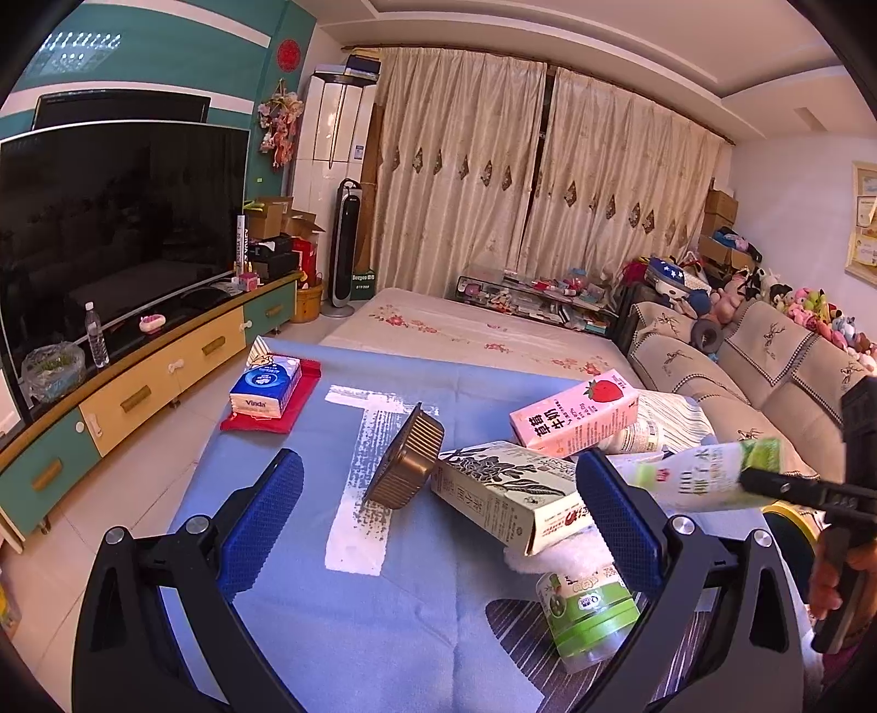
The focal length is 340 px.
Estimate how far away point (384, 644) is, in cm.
14.0
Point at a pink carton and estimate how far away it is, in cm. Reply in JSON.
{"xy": [576, 419], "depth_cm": 27.6}
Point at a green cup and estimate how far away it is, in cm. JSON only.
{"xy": [590, 620], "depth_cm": 12.9}
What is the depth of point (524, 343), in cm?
195.7
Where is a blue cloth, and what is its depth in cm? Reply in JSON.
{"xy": [383, 614], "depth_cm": 15.8}
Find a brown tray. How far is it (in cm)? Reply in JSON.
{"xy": [408, 467], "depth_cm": 20.4}
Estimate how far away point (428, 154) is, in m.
2.329
